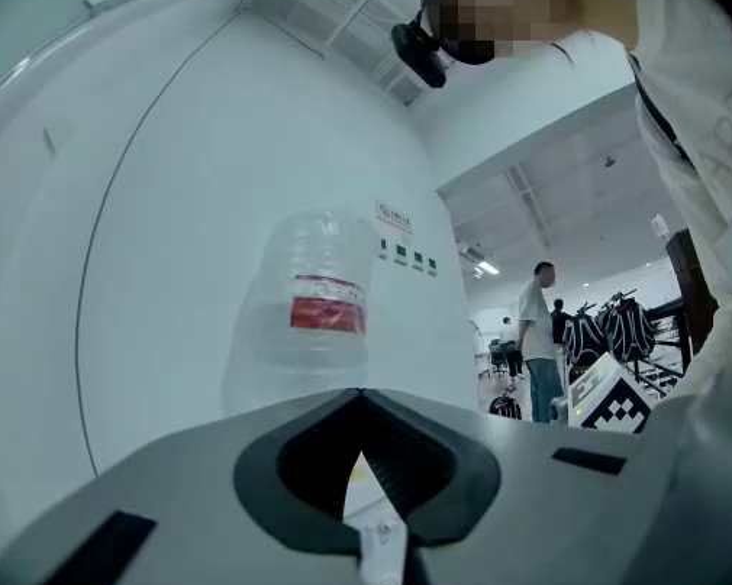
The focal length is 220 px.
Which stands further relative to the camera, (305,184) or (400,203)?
(400,203)

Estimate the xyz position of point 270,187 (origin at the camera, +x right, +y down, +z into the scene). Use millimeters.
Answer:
(-332, -361, 670)

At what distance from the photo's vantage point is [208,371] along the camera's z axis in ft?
1.420

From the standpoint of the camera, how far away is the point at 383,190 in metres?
1.164

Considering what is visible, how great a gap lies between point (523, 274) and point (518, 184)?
3196 mm

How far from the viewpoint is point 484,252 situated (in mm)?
5354

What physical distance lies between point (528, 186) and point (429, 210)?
3296 mm

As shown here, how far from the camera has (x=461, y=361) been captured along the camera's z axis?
49.40 inches

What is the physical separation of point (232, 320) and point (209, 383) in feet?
0.529

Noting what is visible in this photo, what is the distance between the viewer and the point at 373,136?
1279mm

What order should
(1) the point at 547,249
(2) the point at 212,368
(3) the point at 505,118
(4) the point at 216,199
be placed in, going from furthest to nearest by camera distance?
1. (1) the point at 547,249
2. (3) the point at 505,118
3. (4) the point at 216,199
4. (2) the point at 212,368

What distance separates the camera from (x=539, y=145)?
1096 millimetres

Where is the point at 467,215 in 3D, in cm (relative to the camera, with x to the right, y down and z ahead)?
(211.8, -160.2, 413.3)

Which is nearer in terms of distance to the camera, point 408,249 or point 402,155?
point 408,249

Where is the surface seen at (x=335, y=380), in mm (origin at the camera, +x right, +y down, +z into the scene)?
(-58, 168, 401)

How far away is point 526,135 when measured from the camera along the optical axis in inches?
41.52

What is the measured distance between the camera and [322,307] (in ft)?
1.383

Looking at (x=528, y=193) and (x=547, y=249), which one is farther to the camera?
(x=547, y=249)

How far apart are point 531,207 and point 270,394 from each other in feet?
17.157

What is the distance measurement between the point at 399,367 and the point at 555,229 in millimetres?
5836

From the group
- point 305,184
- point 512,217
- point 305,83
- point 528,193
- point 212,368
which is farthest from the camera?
point 512,217

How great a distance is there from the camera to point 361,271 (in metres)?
0.519

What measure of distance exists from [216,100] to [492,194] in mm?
4334
